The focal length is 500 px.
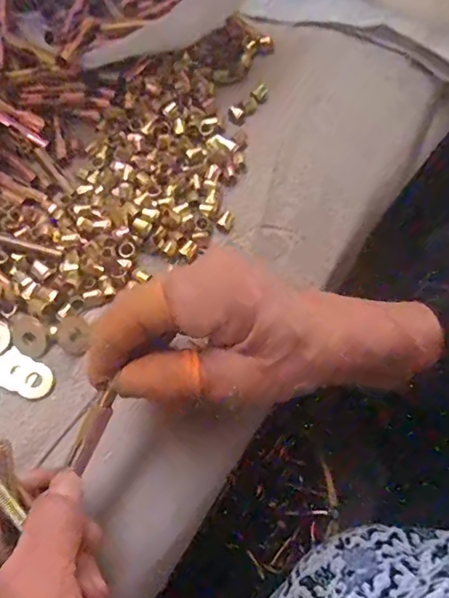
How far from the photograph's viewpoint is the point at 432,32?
0.402 metres

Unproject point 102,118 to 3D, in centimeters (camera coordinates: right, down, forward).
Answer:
(-8.6, -12.4, 36.2)

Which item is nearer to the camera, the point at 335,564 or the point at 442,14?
the point at 335,564

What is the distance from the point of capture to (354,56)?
40.7 cm

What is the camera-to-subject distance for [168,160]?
34.4cm

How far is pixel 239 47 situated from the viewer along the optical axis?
409mm

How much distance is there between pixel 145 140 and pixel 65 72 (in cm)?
7.5

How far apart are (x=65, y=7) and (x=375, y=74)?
0.234m

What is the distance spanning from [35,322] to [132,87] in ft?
0.621

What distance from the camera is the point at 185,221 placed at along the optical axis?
0.325 m

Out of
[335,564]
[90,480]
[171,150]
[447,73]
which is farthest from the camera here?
[447,73]

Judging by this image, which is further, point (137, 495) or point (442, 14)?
point (442, 14)

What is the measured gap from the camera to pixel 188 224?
1.066ft

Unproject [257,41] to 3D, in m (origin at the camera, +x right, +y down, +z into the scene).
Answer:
(0.024, -0.190, 0.404)

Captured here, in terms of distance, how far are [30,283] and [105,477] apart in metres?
0.121

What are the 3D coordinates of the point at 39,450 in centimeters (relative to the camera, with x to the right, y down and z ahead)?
(-9.8, 8.1, 25.1)

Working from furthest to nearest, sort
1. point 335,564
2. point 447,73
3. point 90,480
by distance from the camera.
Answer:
1. point 447,73
2. point 335,564
3. point 90,480

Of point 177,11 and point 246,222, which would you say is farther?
point 177,11

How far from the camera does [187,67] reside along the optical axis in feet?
1.244

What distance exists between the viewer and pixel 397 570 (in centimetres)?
28.6

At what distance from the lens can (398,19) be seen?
1.338ft

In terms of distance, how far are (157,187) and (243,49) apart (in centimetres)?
14.8

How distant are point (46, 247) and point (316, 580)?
0.269m
